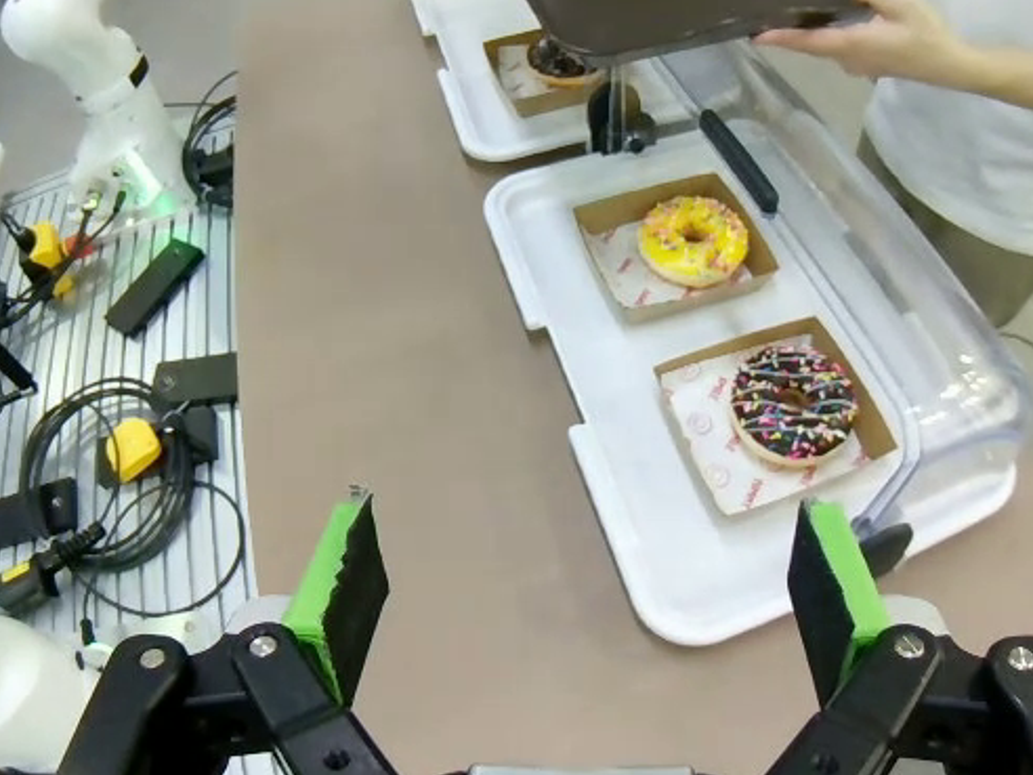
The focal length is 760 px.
Question: What distance is the brown paper box at [622, 208] from the camera at?
Answer: Approximately 68.6 centimeters.

Question: Width of the yellow donut at [691, 238] please.
Answer: roughly 9.4 centimeters

Question: What's the distance to the sprinkled donut at [794, 402] from the camera position?
Answer: About 52.5 centimeters from the camera.

